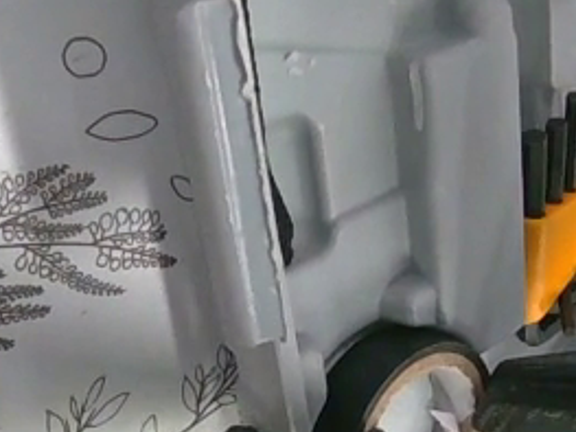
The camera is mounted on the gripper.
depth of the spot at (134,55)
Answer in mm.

128 mm

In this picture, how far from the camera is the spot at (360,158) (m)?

0.146 m

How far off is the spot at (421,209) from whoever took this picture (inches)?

6.0 in

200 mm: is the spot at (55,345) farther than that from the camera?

no

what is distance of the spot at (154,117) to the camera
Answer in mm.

132 mm

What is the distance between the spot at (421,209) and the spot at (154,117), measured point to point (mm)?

49 mm

